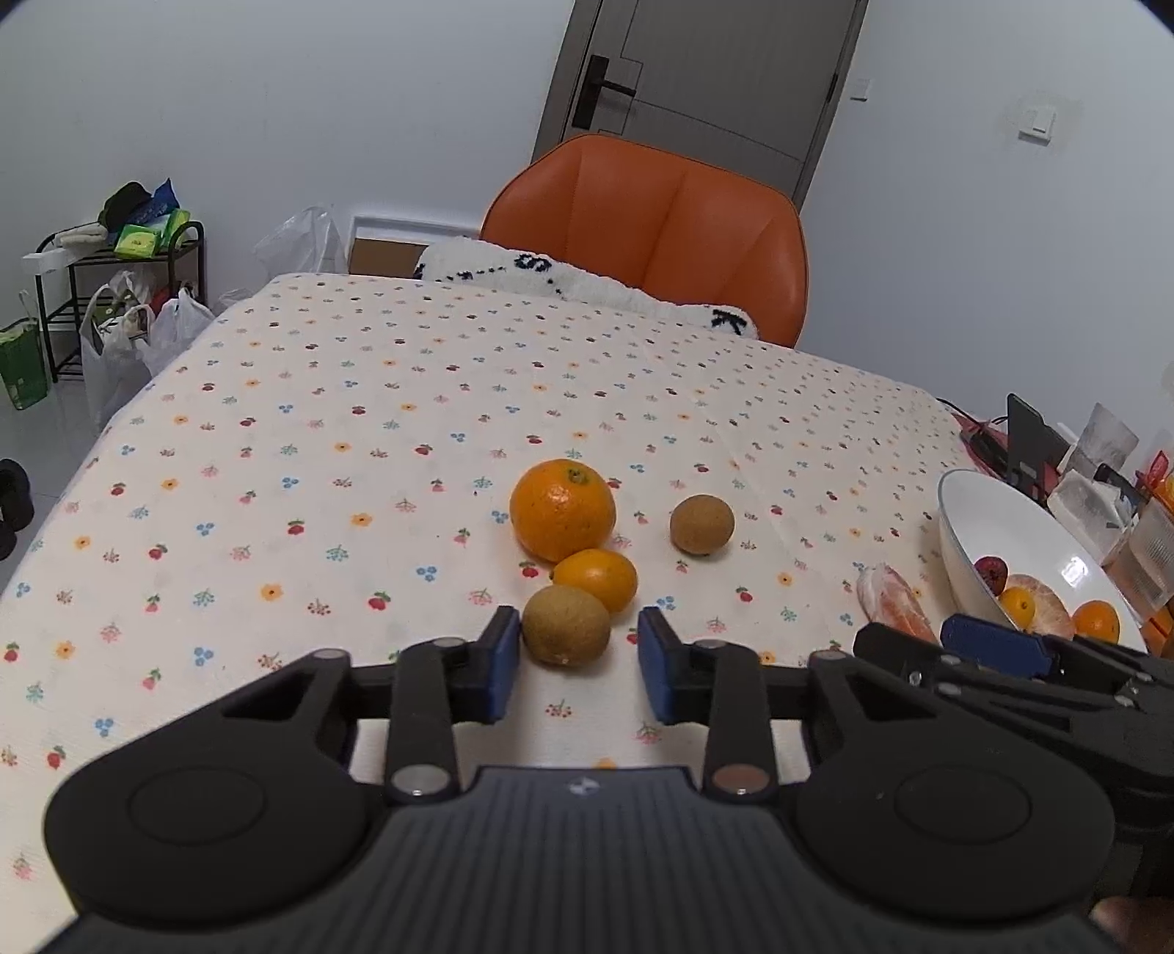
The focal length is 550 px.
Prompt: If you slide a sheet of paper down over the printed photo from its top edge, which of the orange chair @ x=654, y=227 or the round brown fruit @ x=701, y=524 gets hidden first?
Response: the orange chair

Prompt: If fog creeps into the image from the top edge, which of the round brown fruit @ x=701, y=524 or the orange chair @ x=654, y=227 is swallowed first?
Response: the orange chair

